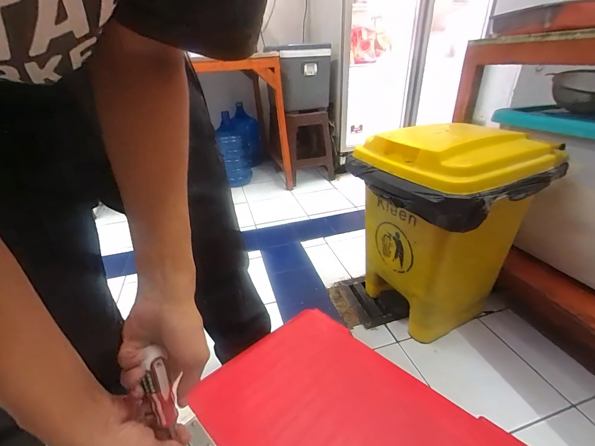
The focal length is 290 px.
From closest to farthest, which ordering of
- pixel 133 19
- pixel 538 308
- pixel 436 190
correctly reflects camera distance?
1. pixel 133 19
2. pixel 436 190
3. pixel 538 308

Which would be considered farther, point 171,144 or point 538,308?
point 538,308

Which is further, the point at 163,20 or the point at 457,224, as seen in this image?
the point at 457,224

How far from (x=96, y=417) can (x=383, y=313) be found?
91.1 centimetres

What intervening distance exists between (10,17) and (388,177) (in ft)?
2.293

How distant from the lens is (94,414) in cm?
28.3

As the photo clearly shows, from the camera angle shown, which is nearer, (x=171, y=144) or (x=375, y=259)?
(x=171, y=144)

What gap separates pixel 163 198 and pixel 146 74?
118mm

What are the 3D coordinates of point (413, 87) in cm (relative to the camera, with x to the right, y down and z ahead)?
(77.5, -91.1, 197.1)

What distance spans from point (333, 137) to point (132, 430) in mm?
1969

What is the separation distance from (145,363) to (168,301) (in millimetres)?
71

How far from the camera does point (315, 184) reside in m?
2.219

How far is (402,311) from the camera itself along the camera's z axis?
0.984 m

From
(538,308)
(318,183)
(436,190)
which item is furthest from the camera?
(318,183)

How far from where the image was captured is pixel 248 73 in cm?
230.6

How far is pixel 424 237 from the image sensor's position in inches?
29.61

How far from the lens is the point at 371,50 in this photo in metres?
2.020

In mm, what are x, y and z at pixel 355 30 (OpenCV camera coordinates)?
(390, -1293, 1974)

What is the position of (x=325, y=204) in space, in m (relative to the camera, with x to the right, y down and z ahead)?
(0.201, -0.136, 2.133)

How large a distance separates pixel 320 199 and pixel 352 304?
3.799ft

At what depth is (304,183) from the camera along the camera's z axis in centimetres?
228.4

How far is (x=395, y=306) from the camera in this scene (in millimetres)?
1006

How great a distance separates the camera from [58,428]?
0.827ft
